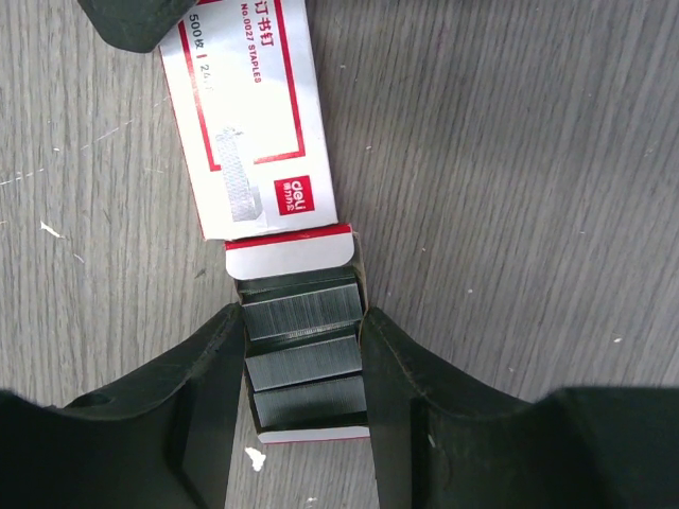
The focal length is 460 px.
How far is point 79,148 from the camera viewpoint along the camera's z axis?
0.436 feet

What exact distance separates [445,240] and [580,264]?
0.143ft

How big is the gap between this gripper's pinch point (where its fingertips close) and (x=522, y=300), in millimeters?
71

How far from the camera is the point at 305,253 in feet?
0.436

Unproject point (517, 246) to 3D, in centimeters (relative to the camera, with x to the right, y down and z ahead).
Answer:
(5.5, -0.2, 14.5)

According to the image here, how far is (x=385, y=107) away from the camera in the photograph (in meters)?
0.133

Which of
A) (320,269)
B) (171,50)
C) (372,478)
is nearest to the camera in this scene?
(171,50)

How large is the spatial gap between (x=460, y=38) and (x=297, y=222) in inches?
2.66

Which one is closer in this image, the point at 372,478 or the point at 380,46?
the point at 380,46

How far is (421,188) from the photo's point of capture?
140 mm

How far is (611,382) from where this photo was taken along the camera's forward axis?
0.525ft

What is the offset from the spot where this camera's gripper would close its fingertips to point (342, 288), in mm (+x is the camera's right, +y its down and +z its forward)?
(13, -9, -9)

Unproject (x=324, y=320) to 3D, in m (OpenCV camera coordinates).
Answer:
(-0.005, 0.021, 0.142)

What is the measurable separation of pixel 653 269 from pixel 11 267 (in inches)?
8.09

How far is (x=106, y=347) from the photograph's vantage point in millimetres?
151

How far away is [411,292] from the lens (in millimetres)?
149

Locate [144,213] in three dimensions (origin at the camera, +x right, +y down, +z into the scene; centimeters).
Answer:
(-6.1, -1.3, 13.9)

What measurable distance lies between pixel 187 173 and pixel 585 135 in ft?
0.385

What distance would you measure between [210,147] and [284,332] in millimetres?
59

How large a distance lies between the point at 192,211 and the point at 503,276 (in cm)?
9.9

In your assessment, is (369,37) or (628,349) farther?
(628,349)

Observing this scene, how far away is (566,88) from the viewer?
0.436ft

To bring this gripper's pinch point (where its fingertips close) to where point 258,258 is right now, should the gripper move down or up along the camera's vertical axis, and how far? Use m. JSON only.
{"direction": "up", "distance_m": 0.019}

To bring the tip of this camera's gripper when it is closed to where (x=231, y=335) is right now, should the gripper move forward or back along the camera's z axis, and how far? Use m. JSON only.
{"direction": "back", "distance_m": 0.029}

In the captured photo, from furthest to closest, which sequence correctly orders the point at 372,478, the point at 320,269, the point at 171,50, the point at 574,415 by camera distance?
the point at 372,478 > the point at 320,269 > the point at 171,50 > the point at 574,415

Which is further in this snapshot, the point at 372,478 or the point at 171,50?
the point at 372,478

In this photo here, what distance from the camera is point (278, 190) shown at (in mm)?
126
